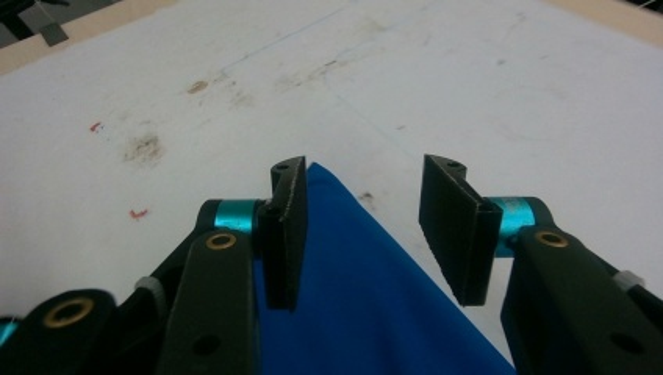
Kindly provide the distance between the spot at column 43, row 74 and the spot at column 199, row 128.
(a) 0.621m
(b) 0.413m
(c) 0.274m
(d) 0.182m
Answer: (d) 0.182m
How far away does the spot at column 199, row 128 sit from the point where this was shot?
(a) 0.241m
(b) 0.150m
Answer: (a) 0.241m
Estimate the camera's range to the spot at column 43, row 74.
(a) 0.602m
(b) 0.300m
(c) 0.149m
(d) 0.074m
Answer: (b) 0.300m
Am I right that the spot at column 324, row 136 is closer to the camera than the spot at column 63, row 83, or not?
(a) Yes
(b) No
Answer: (a) Yes
What's the depth of the spot at column 451, row 167 in this frame?
(a) 0.100m
(b) 0.183m
Answer: (a) 0.100m
Give the 3D distance separating the spot at column 368, row 288 and the spot at column 63, row 83.
(a) 0.080m
(b) 0.309m
(c) 0.157m
(d) 0.041m
Answer: (b) 0.309m
